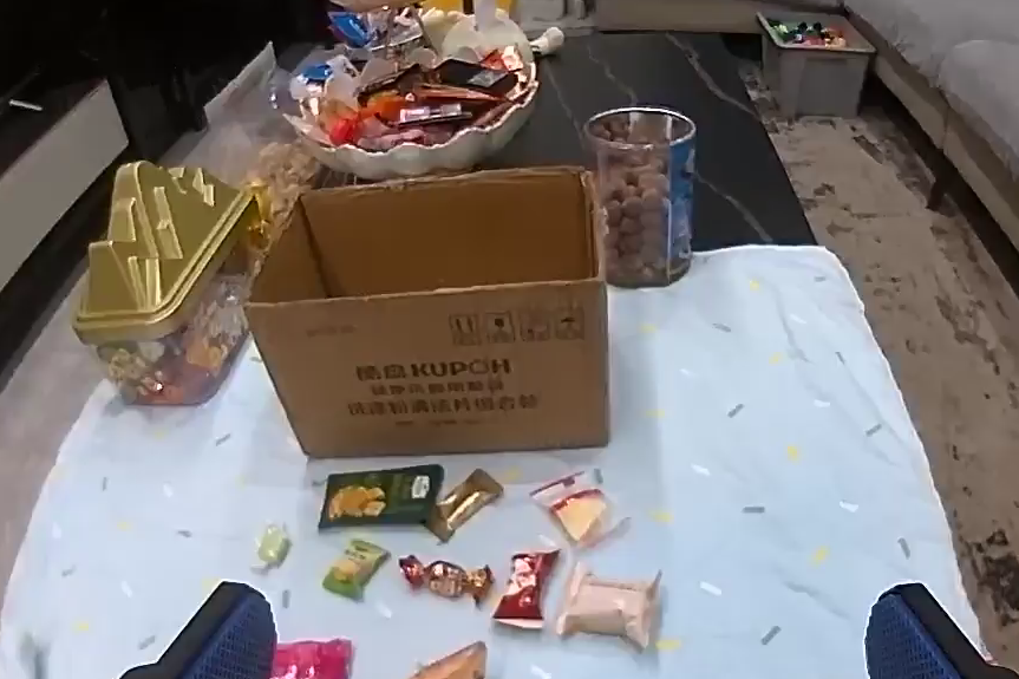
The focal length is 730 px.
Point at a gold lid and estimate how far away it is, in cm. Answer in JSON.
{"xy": [177, 221], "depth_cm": 56.0}
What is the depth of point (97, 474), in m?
0.529
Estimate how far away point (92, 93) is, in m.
1.462
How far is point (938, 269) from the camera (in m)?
1.306
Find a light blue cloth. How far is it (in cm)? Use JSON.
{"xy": [768, 467], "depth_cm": 50.3}
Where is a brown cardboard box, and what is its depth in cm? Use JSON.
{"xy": [439, 312], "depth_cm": 43.3}
